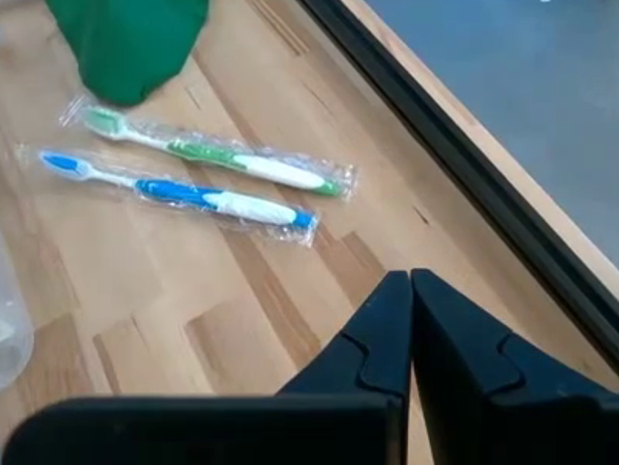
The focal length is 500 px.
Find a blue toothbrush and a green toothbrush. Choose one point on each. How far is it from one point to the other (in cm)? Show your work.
Blue toothbrush: at (216, 200), depth ≈ 30.8 cm
Green toothbrush: at (107, 123), depth ≈ 34.3 cm
Offset across the image ≈ 10.2 cm
Depth offset = 34.3 - 30.8 = 3.5 cm
Total distance = sqrt(offset across the image^2 + depth offset^2) = sqrt(10.2^2 + 3.5^2) = 10.8 cm
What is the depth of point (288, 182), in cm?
31.9
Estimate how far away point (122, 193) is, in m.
0.324
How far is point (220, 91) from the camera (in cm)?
36.2
